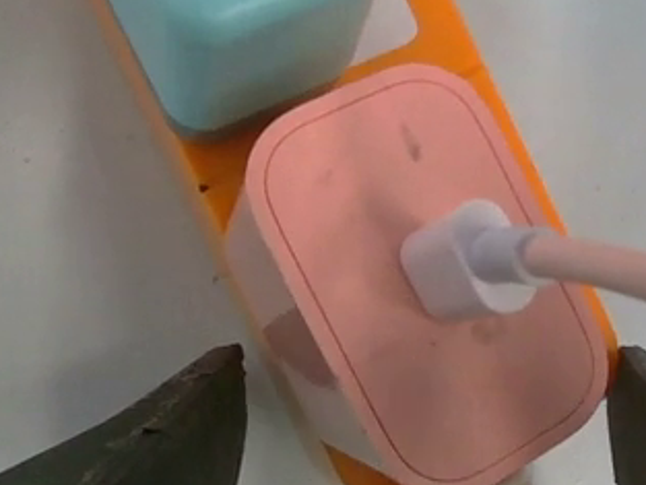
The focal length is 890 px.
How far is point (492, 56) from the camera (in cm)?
17.4
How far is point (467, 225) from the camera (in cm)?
8.2
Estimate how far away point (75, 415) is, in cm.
14.6
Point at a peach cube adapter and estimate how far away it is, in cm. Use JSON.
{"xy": [442, 399], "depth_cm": 8.8}
